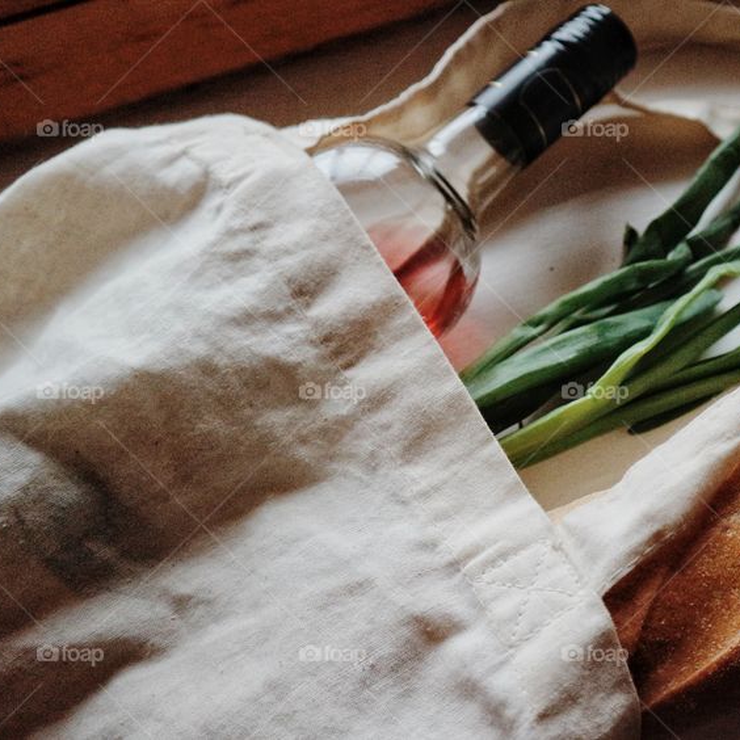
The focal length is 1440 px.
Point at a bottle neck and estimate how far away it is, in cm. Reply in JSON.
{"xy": [469, 160], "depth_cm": 53.0}
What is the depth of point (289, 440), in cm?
44.8
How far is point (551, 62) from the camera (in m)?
0.513
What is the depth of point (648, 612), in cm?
44.5
